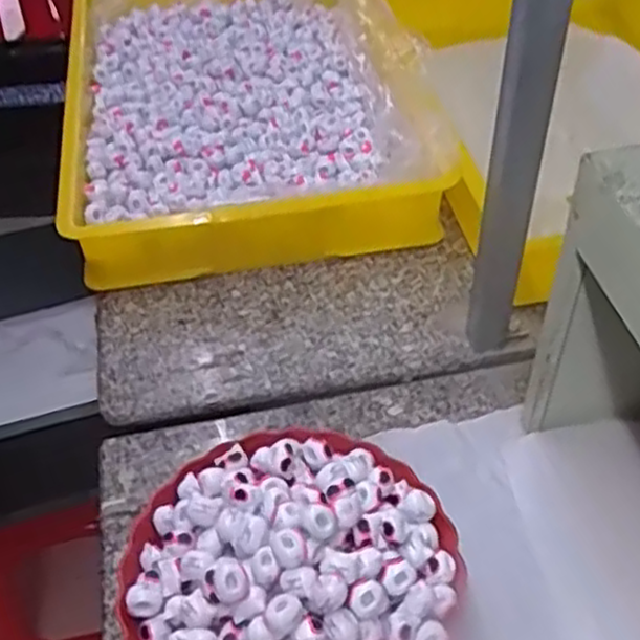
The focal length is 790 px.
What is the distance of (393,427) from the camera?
0.71 m

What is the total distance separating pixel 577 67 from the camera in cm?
104.3

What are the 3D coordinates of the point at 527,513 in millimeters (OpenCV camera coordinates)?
(164, 154, 630)

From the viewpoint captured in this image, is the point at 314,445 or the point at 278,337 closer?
the point at 314,445

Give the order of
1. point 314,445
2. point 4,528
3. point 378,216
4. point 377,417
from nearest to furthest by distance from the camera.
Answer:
1. point 314,445
2. point 377,417
3. point 378,216
4. point 4,528

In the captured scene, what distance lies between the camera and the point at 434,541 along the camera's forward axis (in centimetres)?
58.8

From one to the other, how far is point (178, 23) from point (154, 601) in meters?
0.87

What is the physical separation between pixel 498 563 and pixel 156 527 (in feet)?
0.86

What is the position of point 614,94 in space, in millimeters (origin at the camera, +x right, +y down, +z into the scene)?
(393, -301, 1065)

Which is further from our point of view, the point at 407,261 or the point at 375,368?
the point at 407,261

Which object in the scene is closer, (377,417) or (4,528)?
(377,417)

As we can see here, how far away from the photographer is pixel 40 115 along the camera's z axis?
225.0 cm

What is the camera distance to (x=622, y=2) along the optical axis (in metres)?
1.15

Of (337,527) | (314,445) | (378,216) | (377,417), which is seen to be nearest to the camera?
(337,527)

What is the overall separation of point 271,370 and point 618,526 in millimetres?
333

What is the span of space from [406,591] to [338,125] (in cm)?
59.0

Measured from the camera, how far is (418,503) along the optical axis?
1.966 feet

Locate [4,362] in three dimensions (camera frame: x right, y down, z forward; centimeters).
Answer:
(-45.4, 6.2, 112.3)

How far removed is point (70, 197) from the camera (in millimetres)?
858

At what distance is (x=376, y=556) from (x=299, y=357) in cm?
26.2

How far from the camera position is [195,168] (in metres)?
0.89

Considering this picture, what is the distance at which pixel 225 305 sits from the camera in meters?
0.83

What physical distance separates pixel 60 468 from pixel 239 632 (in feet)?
1.59
